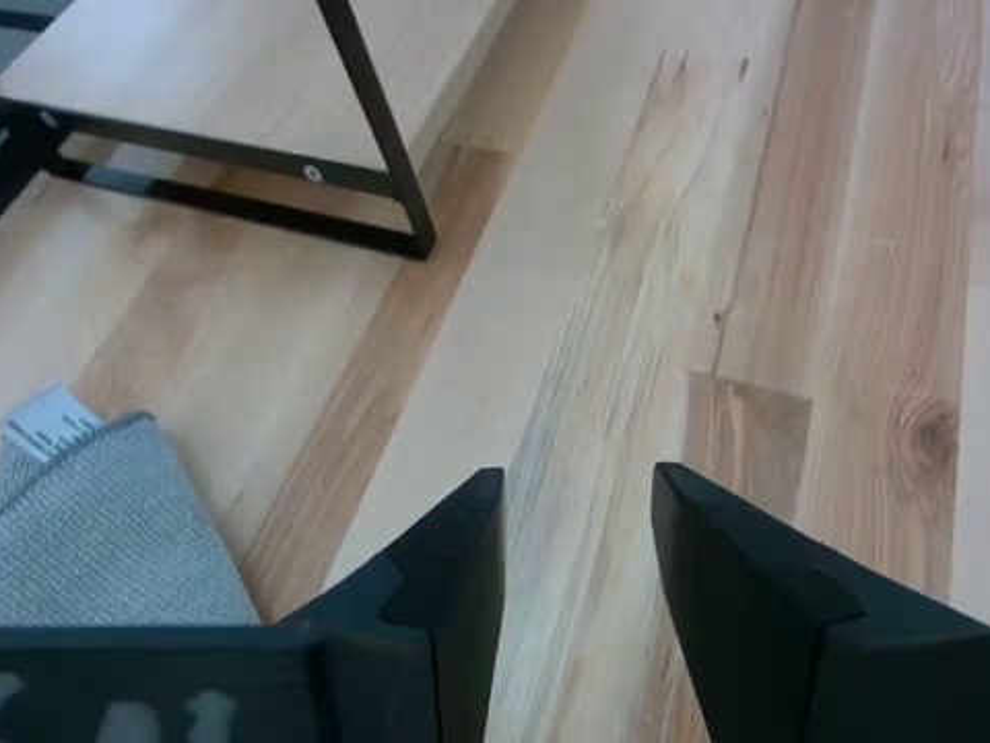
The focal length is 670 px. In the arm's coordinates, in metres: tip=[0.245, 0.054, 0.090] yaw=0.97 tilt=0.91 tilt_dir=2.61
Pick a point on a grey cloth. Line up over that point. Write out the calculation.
Grey cloth: at (93, 539)
Going straight down, the gripper lands at: (583, 624)
Offset right in the image ≈ -0.139 m
Offset up in the image ≈ 0.020 m
Image right, in the arm's axes = (cos(yaw), sin(yaw)) = (cos(0.97), sin(0.97)) = (0.565, 0.825)
Image up, in the arm's axes = (-sin(yaw), cos(yaw)) = (-0.825, 0.565)
Move = offset right × image right + offset up × image up = -0.139 × (0.565, 0.825) + 0.020 × (-0.825, 0.565) = (-0.095, -0.103) m
Target = tip + move = (0.245, 0.054) + (-0.095, -0.103) = (0.150, -0.049) m
Length of the move = √((-0.095)² + (-0.103)²) = 0.140 m
Lined up already (within 0.02 m)? 0.140 ≥ 0.02, so no
